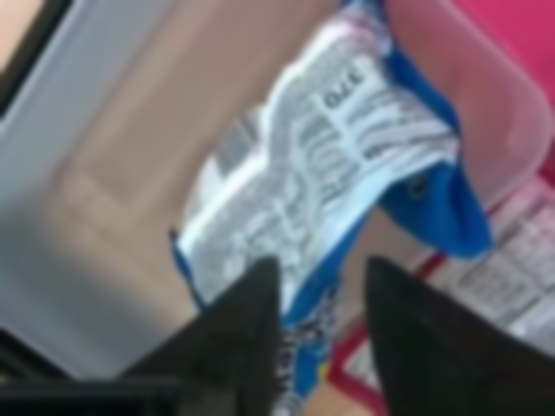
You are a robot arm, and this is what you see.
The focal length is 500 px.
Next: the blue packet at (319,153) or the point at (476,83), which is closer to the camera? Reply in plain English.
The blue packet at (319,153) is nearer the lens.
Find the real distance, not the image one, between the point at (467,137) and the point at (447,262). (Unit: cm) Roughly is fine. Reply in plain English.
5 cm or so.
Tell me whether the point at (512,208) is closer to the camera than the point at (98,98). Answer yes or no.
yes
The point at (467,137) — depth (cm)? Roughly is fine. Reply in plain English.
Roughly 20 cm from the viewpoint.
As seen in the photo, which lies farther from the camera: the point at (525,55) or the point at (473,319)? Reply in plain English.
It would be the point at (525,55).
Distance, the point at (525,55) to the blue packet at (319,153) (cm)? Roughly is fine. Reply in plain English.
Approximately 11 cm.
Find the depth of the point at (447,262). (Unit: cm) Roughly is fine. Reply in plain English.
About 19 cm.
